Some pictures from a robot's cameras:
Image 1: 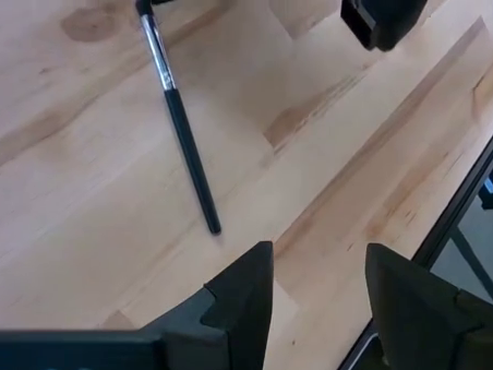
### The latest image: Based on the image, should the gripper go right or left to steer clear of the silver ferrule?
right

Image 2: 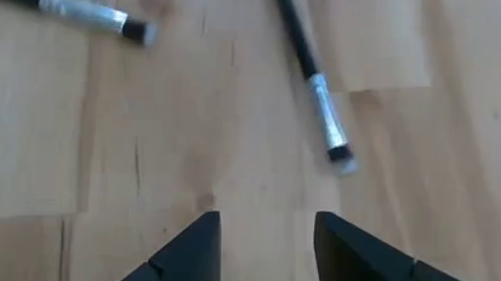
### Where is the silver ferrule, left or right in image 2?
left

